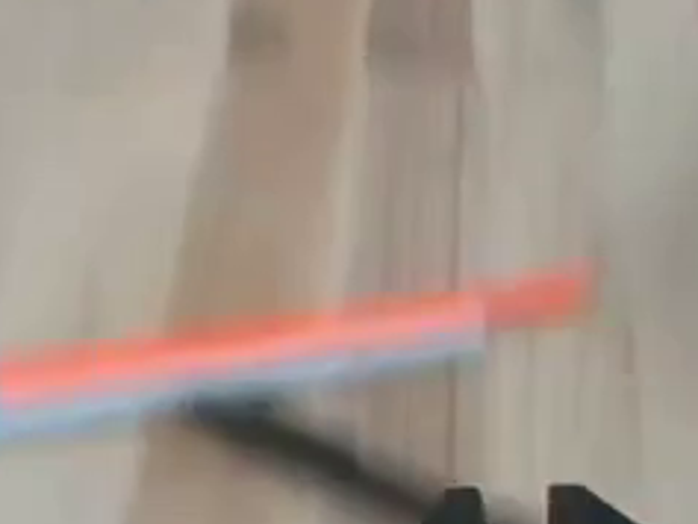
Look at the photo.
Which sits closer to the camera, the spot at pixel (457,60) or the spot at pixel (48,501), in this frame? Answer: Closer: the spot at pixel (48,501)
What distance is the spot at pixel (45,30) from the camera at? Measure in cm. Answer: About 29.8 cm.
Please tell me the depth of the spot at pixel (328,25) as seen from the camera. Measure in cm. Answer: The camera is 32.5 cm from the spot at pixel (328,25).
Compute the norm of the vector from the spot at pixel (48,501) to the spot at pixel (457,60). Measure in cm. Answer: approx 19.6 cm
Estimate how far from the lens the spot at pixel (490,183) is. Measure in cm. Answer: 30.0 cm from the camera.
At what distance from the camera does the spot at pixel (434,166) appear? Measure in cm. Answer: 30.0 cm or so.
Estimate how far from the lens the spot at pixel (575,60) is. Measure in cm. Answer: About 34.2 cm from the camera.
